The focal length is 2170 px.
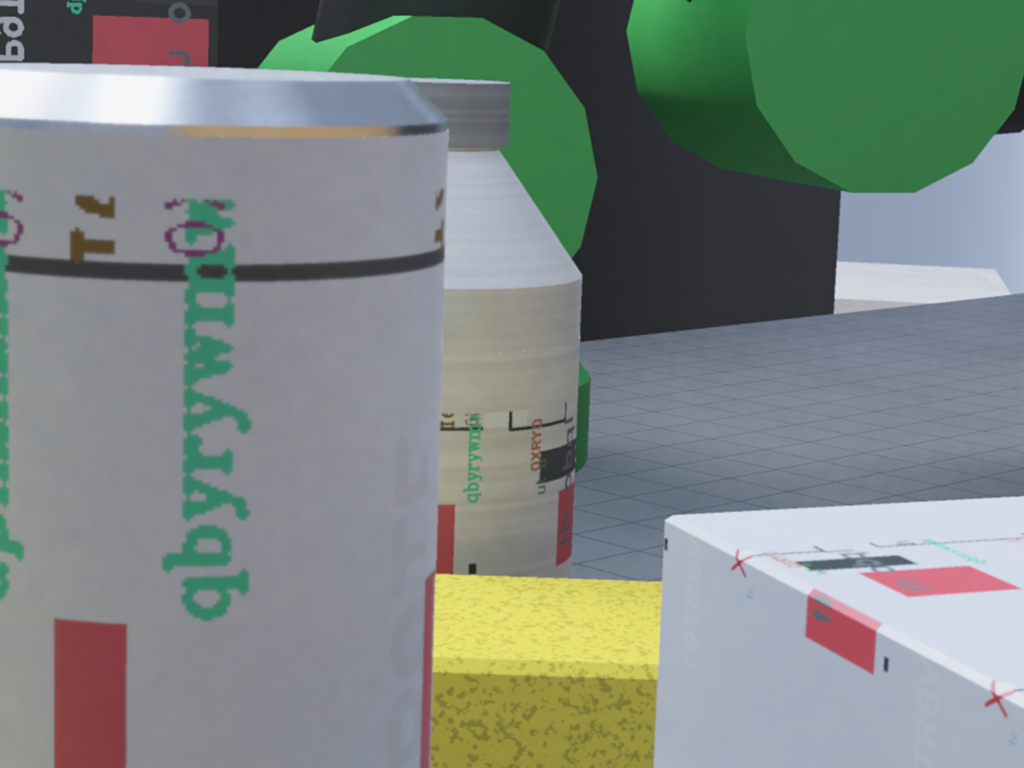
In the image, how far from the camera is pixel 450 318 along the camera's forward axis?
42.6 centimetres

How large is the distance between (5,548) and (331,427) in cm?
3.2

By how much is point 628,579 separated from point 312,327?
1.225ft

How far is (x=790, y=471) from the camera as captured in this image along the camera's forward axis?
0.714 meters

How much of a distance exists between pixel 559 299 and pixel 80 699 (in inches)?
9.73

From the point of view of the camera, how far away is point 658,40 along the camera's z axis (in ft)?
2.339

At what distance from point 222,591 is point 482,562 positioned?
0.777 ft

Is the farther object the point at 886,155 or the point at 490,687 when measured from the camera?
the point at 886,155

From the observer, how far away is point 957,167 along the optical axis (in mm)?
670

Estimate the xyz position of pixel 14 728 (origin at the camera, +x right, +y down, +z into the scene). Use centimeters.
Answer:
(-4.7, 3.3, 20.5)

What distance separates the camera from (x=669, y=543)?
0.938ft

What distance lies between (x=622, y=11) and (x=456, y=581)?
91.5cm

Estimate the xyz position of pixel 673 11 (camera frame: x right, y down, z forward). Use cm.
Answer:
(5.2, -12.1, 70.2)

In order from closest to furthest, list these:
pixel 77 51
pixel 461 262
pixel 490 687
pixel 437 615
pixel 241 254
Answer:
pixel 241 254, pixel 490 687, pixel 437 615, pixel 461 262, pixel 77 51

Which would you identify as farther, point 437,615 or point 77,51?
point 77,51

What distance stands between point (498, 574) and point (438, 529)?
16 millimetres

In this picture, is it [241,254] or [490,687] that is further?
[490,687]

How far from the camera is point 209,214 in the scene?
19.5 centimetres

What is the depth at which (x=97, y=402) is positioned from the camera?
197mm

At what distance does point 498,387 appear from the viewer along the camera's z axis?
1.415 ft

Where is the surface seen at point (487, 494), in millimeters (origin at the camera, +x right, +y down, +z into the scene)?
(-5, 22, 434)

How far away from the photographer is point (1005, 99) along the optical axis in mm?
671

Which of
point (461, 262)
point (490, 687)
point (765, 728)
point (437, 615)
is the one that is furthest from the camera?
point (461, 262)
